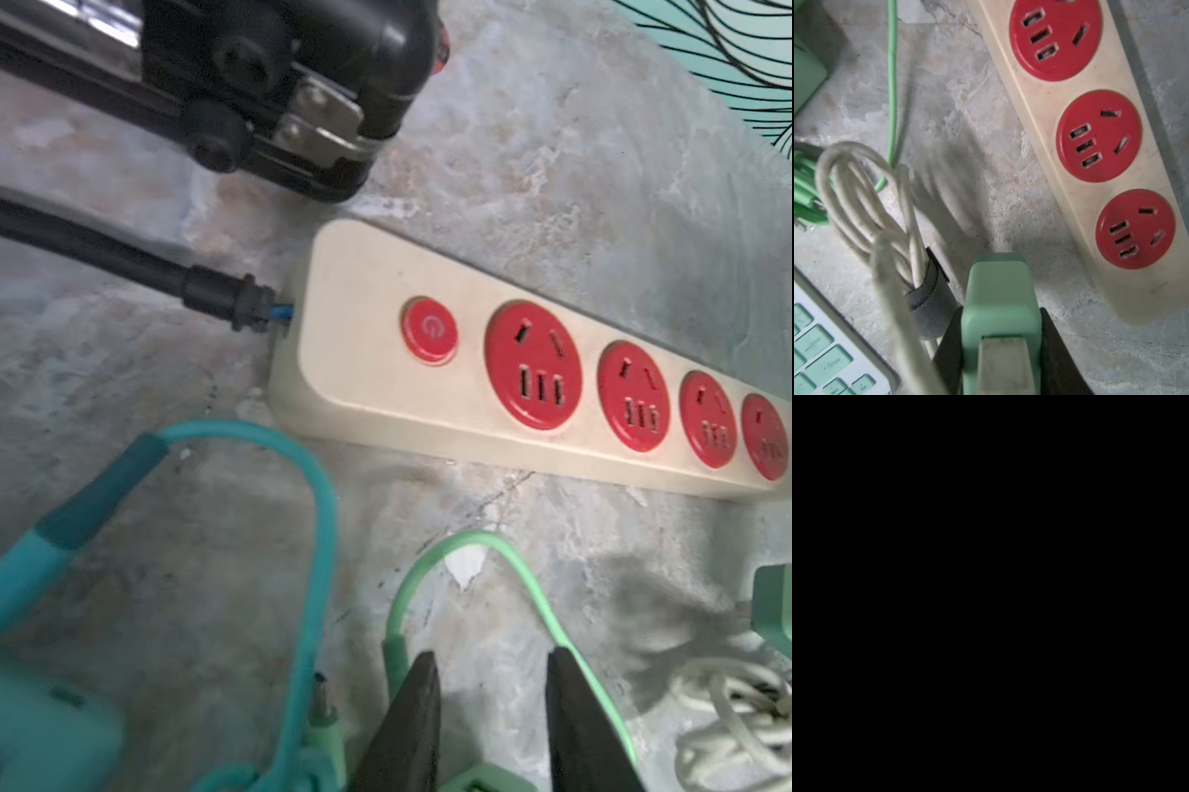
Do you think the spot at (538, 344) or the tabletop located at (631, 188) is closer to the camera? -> The spot at (538, 344)
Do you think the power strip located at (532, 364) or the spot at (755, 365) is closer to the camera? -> The power strip located at (532, 364)
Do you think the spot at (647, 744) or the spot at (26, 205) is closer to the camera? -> The spot at (26, 205)
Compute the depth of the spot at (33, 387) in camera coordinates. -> 11 cm
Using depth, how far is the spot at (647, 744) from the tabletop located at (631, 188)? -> 25 cm
